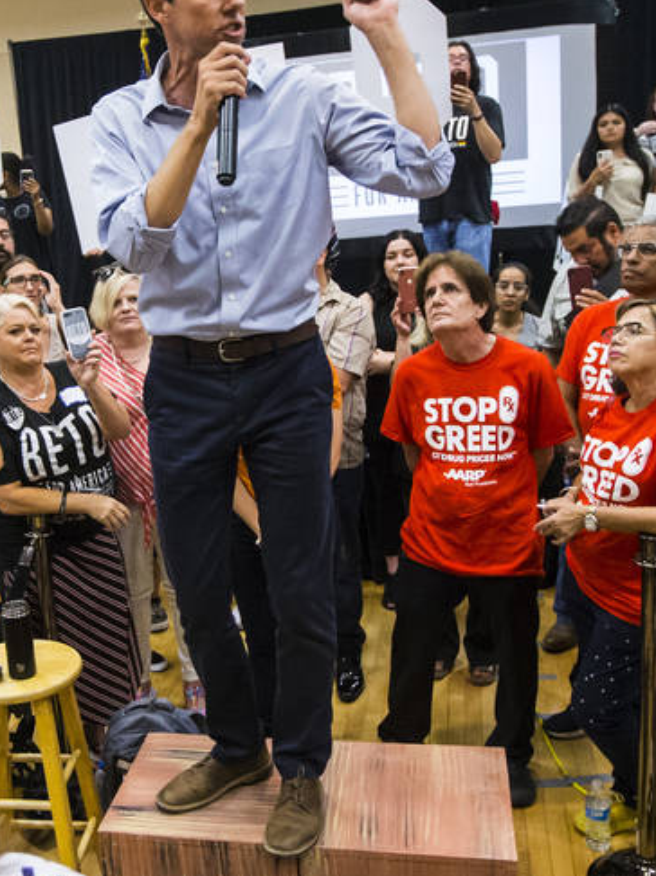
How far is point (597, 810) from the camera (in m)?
2.545
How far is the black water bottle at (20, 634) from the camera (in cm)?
236.1
